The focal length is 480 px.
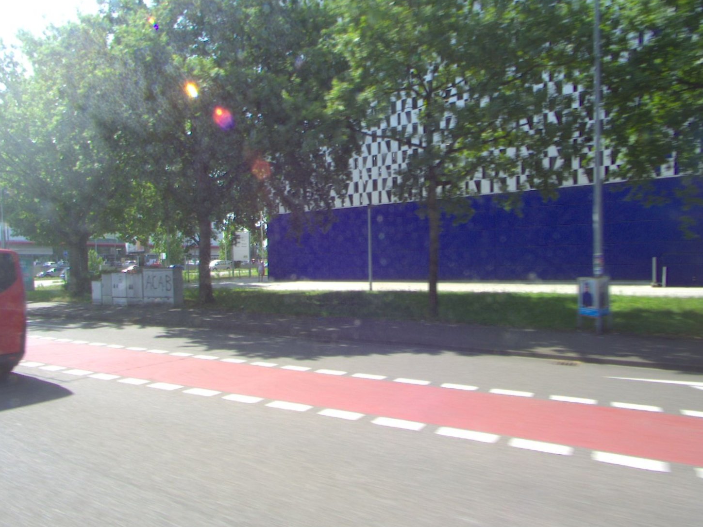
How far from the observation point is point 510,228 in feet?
87.8

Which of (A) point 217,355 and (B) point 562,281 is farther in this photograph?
(B) point 562,281

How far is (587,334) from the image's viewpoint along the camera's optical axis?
11277 millimetres

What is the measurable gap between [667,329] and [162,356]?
10930 millimetres

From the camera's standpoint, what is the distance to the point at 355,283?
3067cm

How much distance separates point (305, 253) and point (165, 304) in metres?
15.4

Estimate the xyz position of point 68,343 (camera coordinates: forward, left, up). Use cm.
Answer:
(1067, 644, -175)

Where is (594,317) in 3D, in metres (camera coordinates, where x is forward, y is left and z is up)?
(11.25, -5.70, -1.21)

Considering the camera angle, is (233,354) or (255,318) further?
(255,318)

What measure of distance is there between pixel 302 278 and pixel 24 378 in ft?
90.3

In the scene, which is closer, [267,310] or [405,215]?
[267,310]

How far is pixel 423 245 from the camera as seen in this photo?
96.9 feet

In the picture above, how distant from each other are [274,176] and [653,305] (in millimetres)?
13705

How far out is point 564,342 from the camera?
10283 millimetres

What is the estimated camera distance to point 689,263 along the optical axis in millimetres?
22524

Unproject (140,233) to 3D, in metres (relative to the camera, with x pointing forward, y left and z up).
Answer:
(40.34, 17.99, 2.43)

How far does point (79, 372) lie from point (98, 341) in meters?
3.82

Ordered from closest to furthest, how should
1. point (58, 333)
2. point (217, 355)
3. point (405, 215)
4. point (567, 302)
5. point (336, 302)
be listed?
point (217, 355), point (58, 333), point (567, 302), point (336, 302), point (405, 215)

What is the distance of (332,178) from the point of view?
1805 cm

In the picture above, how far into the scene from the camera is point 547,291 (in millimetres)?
20587

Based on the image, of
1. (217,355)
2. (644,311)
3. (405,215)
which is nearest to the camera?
(217,355)

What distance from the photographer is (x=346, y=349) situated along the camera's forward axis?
10059 mm

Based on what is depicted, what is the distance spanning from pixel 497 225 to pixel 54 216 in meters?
23.8
